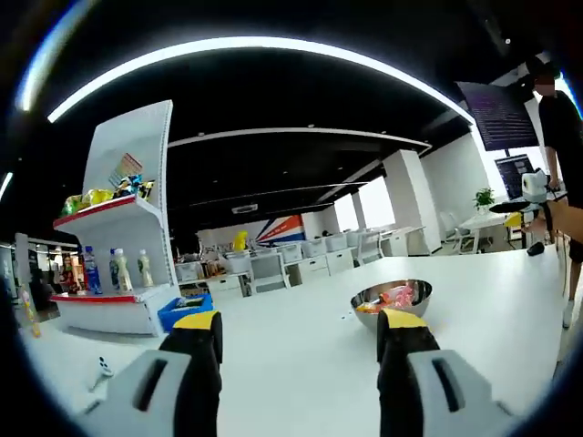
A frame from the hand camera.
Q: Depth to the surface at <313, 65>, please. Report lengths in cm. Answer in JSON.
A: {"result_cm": 171.2}
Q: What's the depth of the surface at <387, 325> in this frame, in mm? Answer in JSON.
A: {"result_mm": 85}
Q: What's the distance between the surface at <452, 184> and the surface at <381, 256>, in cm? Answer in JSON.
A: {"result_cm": 309.2}
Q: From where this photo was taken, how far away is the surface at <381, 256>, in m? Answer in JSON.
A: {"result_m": 2.796}
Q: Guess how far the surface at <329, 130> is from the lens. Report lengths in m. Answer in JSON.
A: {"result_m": 2.952}
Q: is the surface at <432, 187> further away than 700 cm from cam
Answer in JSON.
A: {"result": false}
